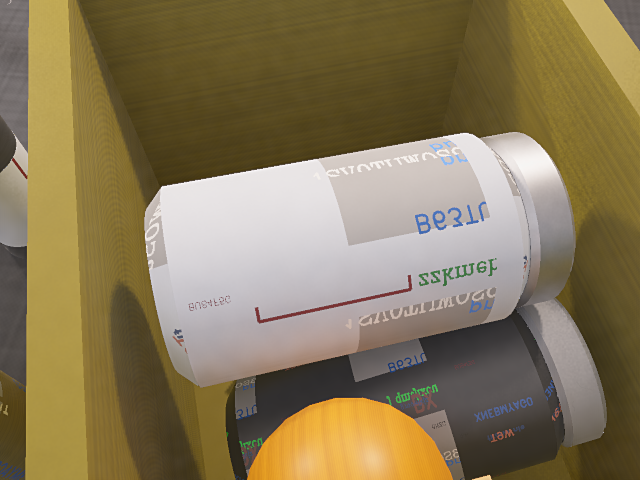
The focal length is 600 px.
Question: How far off is the jar at 354,252 from whoever took this picture, in inches? A rough figure will do. Don't use digits.
Answer: seven inches

Question: What's the depth to the surface at 412,401, in inches? A rough figure will do. Don't use digits.
Answer: eight inches

Question: Range to the surface at 81,311, in inches? A rough figure will do. Don't use digits.
Answer: six inches

